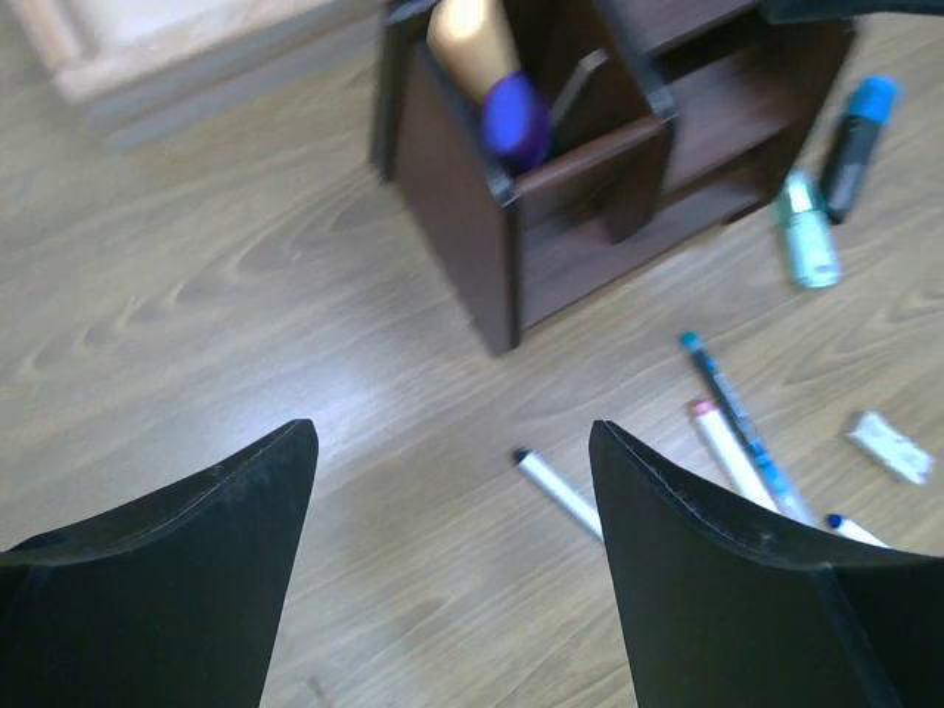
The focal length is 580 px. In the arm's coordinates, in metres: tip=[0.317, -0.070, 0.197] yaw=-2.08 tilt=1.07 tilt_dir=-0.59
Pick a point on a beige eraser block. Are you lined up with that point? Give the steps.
Beige eraser block: at (469, 37)
Spot straight below the gripper: (416, 453)
Gap right in the picture ≈ 0.007 m
Gap up in the picture ≈ 0.135 m
Picture right, in the arm's axes = (cos(yaw), sin(yaw)) = (cos(-2.08), sin(-2.08)) = (-0.487, -0.873)
Picture up, in the arm's axes = (-sin(yaw), cos(yaw)) = (0.873, -0.487)
Move = gap right × picture right + gap up × picture up = 0.007 × (-0.487, -0.873) + 0.135 × (0.873, -0.487) = (0.114, -0.072) m
New position = tip + move = (0.317, -0.070) + (0.114, -0.072) = (0.431, -0.142) m
Distance to move = √(0.114² + (-0.072)²) = 0.135 m
Lined up (within 0.02 m)? 0.135 ≥ 0.02, so no
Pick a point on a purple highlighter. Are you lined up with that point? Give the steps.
Purple highlighter: at (516, 118)
Spot straight below the gripper: (416, 453)
Gap right in the picture ≈ 0.026 m
Gap up in the picture ≈ 0.112 m
Picture right, in the arm's axes = (cos(yaw), sin(yaw)) = (cos(-2.08), sin(-2.08)) = (-0.487, -0.873)
Picture up, in the arm's axes = (-sin(yaw), cos(yaw)) = (0.873, -0.487)
Move = gap right × picture right + gap up × picture up = 0.026 × (-0.487, -0.873) + 0.112 × (0.873, -0.487) = (0.085, -0.077) m
New position = tip + move = (0.317, -0.070) + (0.085, -0.077) = (0.402, -0.147) m
Distance to move = √(0.085² + (-0.077)²) = 0.115 m
Lined up (within 0.02 m)? 0.115 ≥ 0.02, so no
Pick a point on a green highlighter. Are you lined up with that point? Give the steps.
Green highlighter: at (814, 261)
Spot straight below the gripper: (416, 453)
Gap right in the picture ≈ 0.249 m
Gap up in the picture ≈ 0.121 m
Picture right, in the arm's axes = (cos(yaw), sin(yaw)) = (cos(-2.08), sin(-2.08)) = (-0.487, -0.873)
Picture up, in the arm's axes = (-sin(yaw), cos(yaw)) = (0.873, -0.487)
Move = gap right × picture right + gap up × picture up = 0.249 × (-0.487, -0.873) + 0.121 × (0.873, -0.487) = (-0.016, -0.276) m
New position = tip + move = (0.317, -0.070) + (-0.016, -0.276) = (0.301, -0.346) m
Distance to move = √((-0.016)² + (-0.276)²) = 0.276 m
Lined up (within 0.02 m)? 0.276 ≥ 0.02, so no
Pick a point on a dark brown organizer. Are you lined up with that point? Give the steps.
Dark brown organizer: at (503, 232)
Spot straight below the gripper: (416, 453)
Gap right in the picture ≈ 0.025 m
Gap up in the picture ≈ 0.080 m
Picture right, in the arm's axes = (cos(yaw), sin(yaw)) = (cos(-2.08), sin(-2.08)) = (-0.487, -0.873)
Picture up, in the arm's axes = (-sin(yaw), cos(yaw)) = (0.873, -0.487)
Move = gap right × picture right + gap up × picture up = 0.025 × (-0.487, -0.873) + 0.080 × (0.873, -0.487) = (0.058, -0.061) m
New position = tip + move = (0.317, -0.070) + (0.058, -0.061) = (0.375, -0.131) m
Distance to move = √(0.058² + (-0.061)²) = 0.084 m
Lined up (within 0.02 m)? 0.084 ≥ 0.02, so no
